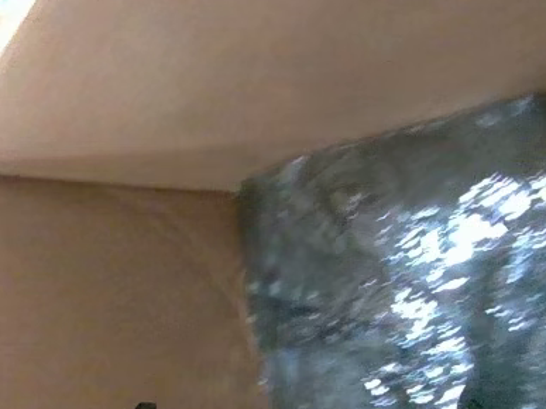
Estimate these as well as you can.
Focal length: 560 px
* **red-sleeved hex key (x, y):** red-sleeved hex key not visible
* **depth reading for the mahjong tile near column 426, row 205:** not in frame
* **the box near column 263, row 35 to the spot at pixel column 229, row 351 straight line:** 18 cm
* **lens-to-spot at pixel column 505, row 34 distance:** 15 cm
